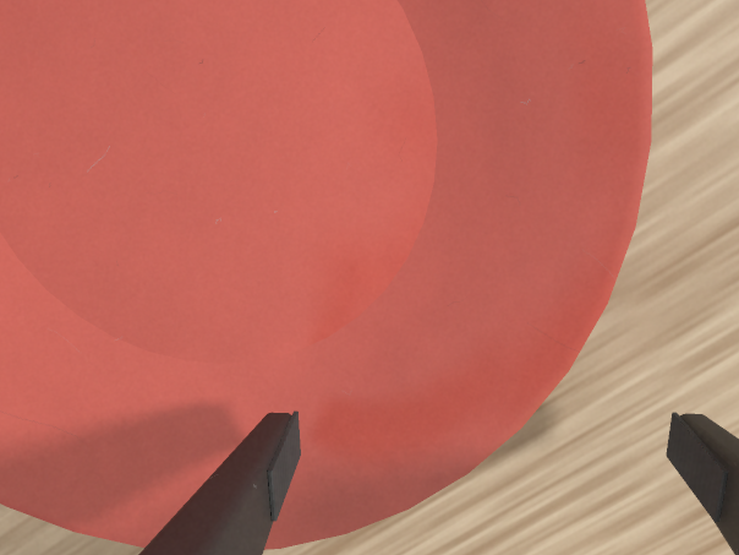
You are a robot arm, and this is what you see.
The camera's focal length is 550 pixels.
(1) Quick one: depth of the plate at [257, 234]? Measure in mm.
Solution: 146 millimeters.
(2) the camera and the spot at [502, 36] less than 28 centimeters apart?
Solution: Yep
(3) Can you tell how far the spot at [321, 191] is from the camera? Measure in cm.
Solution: Depth: 14.1 centimeters.
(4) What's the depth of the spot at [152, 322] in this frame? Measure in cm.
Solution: Estimated at 15.6 centimeters.
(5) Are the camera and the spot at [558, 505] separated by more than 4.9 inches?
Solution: Yep
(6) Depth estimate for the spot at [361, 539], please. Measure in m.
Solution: Around 0.172 meters.
